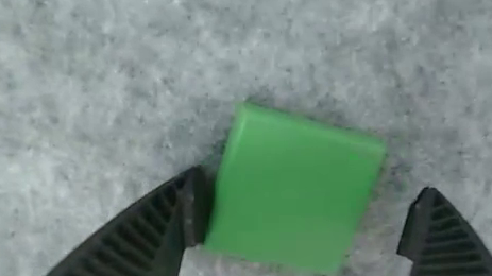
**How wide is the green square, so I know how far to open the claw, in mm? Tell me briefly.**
Probably around 36 millimeters.

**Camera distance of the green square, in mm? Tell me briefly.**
Close to 115 millimeters.

